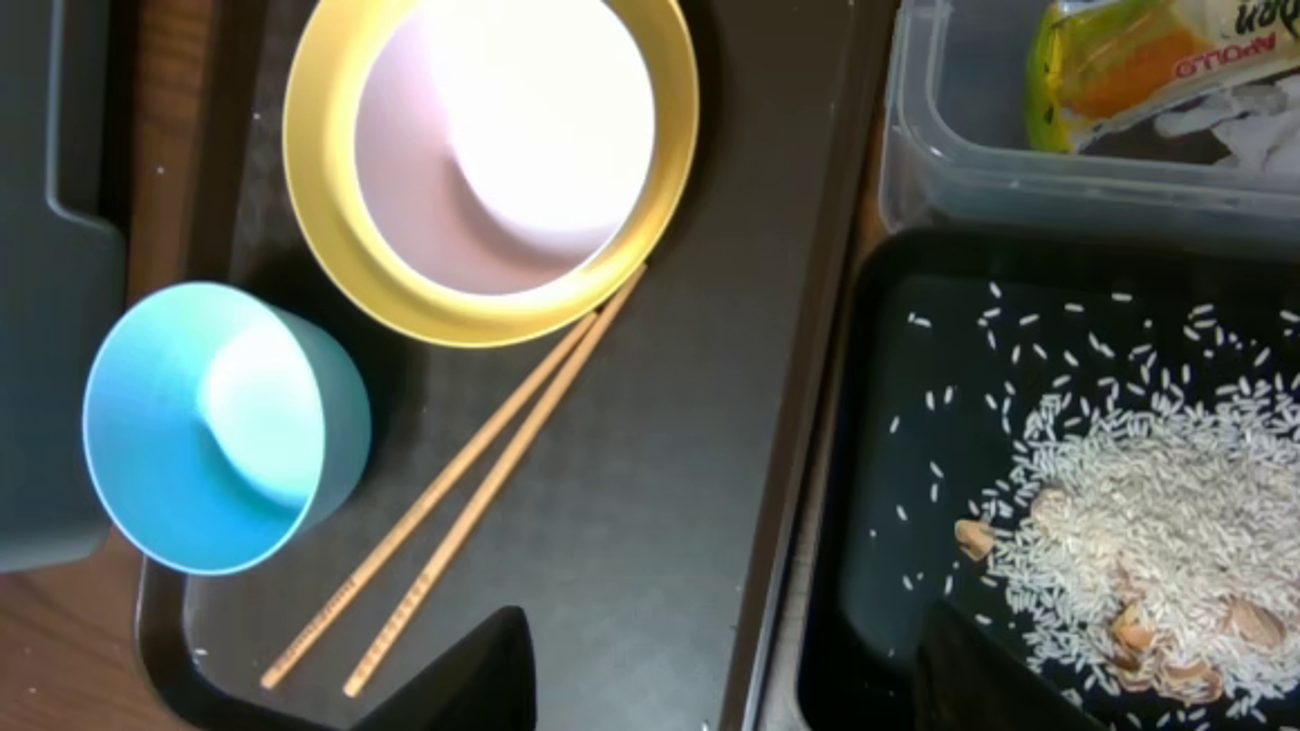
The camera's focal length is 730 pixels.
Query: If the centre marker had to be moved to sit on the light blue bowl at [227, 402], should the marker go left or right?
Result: left
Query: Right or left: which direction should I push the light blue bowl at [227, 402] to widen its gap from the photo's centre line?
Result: left
